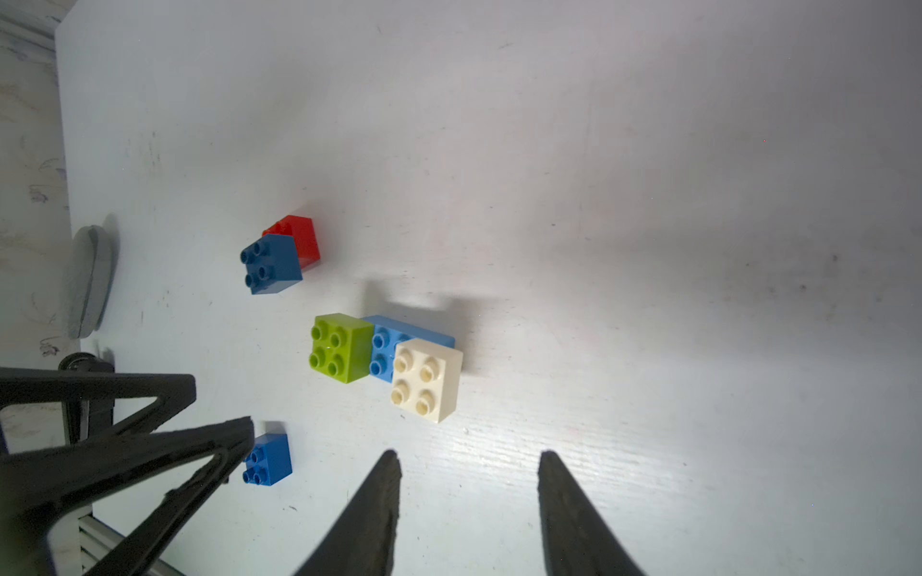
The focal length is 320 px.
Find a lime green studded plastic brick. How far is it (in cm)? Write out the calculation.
Location: (341, 356)
Endpoints: (312, 345), (371, 351)
Span in the image = √((371 − 312)² + (351 − 345)²) = 59 px
Actual span ≈ 3.7 cm
Depth = focal length × actual span ÷ span in the image = 320 × 3.7 ÷ 59 = 20.1 cm
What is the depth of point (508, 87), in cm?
17.6
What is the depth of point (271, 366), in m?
0.276
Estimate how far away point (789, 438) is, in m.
0.132
